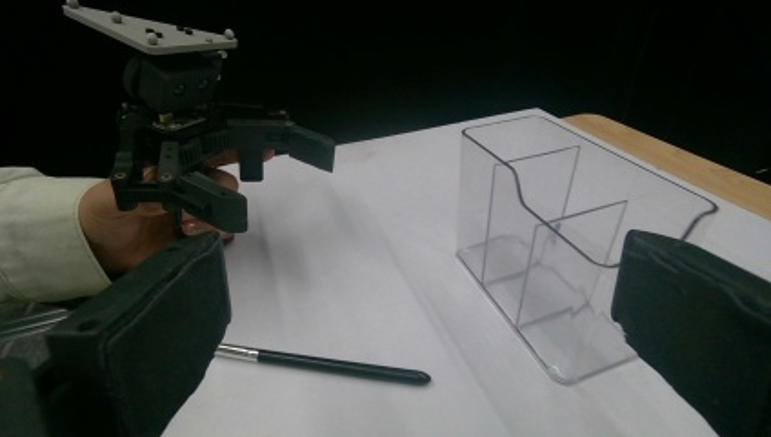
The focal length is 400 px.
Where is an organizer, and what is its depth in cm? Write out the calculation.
Pixel: (555, 195)
Edges: (508, 322), (603, 145)
Apparent span = sqrt((603 - 508)^2 + (322 - 145)^2) = 201 px
Physical span ≈ 12.0 cm
Distance from the camera = focal length * physical span / apparent span = 400 * 12.0 / 201 = 23.9 cm
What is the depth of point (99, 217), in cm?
26.6
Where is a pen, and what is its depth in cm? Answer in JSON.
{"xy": [346, 368], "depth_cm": 22.8}
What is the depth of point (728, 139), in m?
1.19
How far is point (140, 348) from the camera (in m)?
0.06
